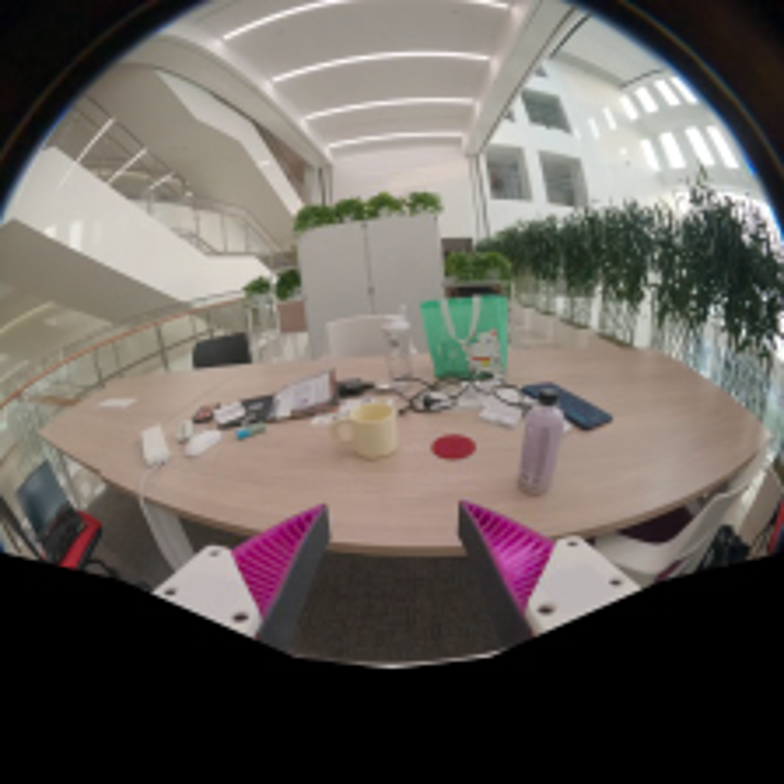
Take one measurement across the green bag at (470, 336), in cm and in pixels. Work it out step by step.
Real span: about 24.9 cm
Edges: (428, 336), (505, 336)
Span in pixels = 505 - 428 = 77 px
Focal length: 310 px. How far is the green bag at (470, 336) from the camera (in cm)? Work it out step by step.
Distance from the camera = focal length * real span / span in pixels = 310 * 24.9 / 77 = 100.2 cm
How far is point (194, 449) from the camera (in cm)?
64.6
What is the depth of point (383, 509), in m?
0.47
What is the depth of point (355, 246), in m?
3.03
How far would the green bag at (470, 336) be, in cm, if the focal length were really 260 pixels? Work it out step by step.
Distance from the camera = focal length * real span / span in pixels = 260 * 24.9 / 77 = 84.1 cm
